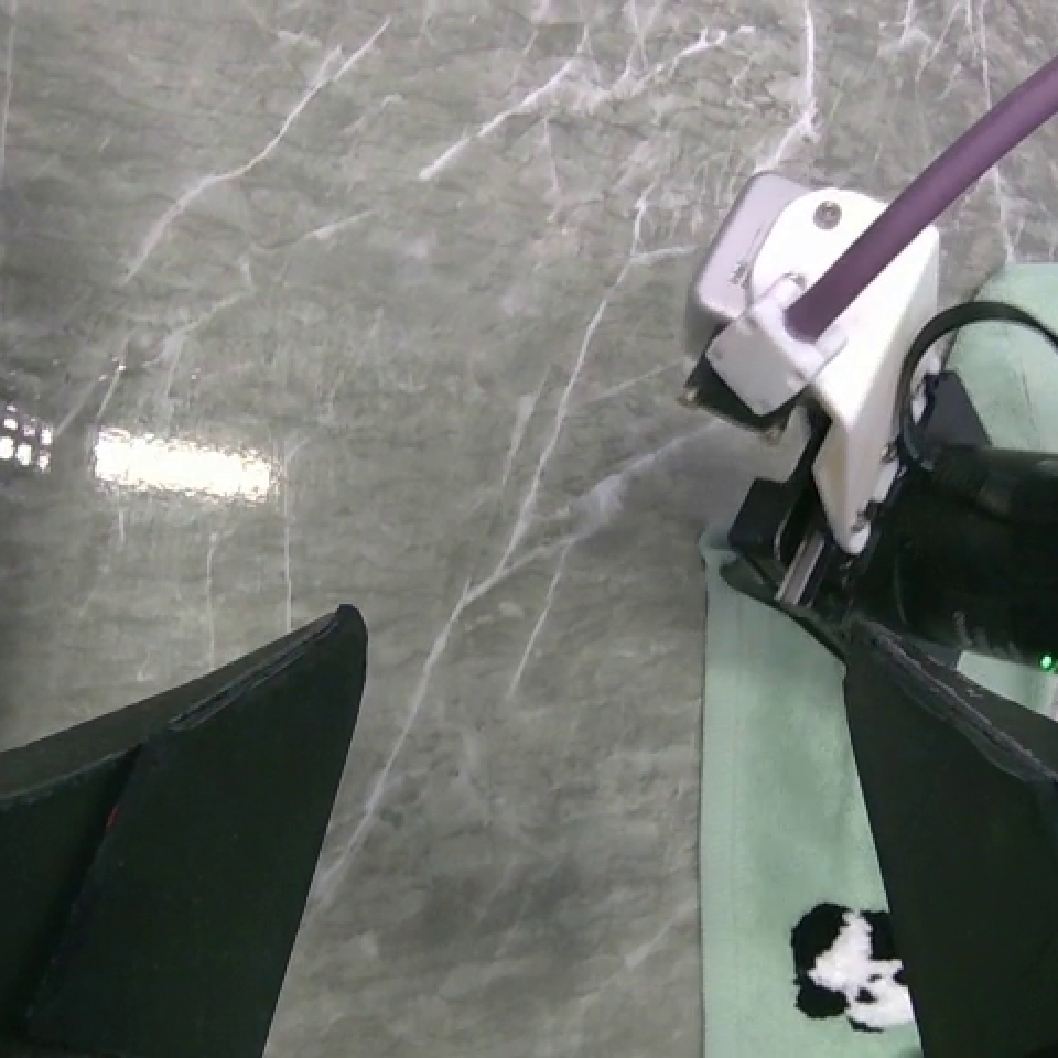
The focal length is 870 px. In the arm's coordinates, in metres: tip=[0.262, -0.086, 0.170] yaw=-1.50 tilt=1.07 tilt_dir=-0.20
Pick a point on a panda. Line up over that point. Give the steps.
Panda: pixel (847, 959)
Going straight down, the gripper lands at: (415, 637)
Gap right in the picture: about 0.182 m
Gap up in the picture: about -0.130 m
Picture right, in the arm's axes = (cos(yaw), sin(yaw)) = (cos(-1.50), sin(-1.50)) = (0.071, -0.997)
Picture up, in the arm's axes = (-sin(yaw), cos(yaw)) = (0.997, 0.071)
Move = gap right * picture right + gap up * picture up = 0.182 * (0.071, -0.997) + (-0.130) * (0.997, 0.071) = (-0.117, -0.191) m
Goal = tip + move = (0.262, -0.086) + (-0.117, -0.191) = (0.145, -0.277) m
Distance to move = sqrt((-0.117)^2 + (-0.191)^2) = 0.224 m
Lined up to begin with (within 0.02 m)? 0.224 >= 0.02, so no
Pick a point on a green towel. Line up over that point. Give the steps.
Green towel: pixel (783, 847)
Going straight down, the gripper lands at: (415, 637)
Gap right in the picture: about 0.151 m
Gap up in the picture: about -0.082 m
Picture right, in the arm's axes = (cos(yaw), sin(yaw)) = (cos(-1.50), sin(-1.50)) = (0.071, -0.997)
Picture up, in the arm's axes = (-sin(yaw), cos(yaw)) = (0.997, 0.071)
Move = gap right * picture right + gap up * picture up = 0.151 * (0.071, -0.997) + (-0.082) * (0.997, 0.071) = (-0.071, -0.156) m
Goal = tip + move = (0.262, -0.086) + (-0.071, -0.156) = (0.191, -0.242) m
Distance to move = sqrt((-0.071)^2 + (-0.156)^2) = 0.171 m
Lined up to begin with (within 0.02 m)? 0.171 >= 0.02, so no
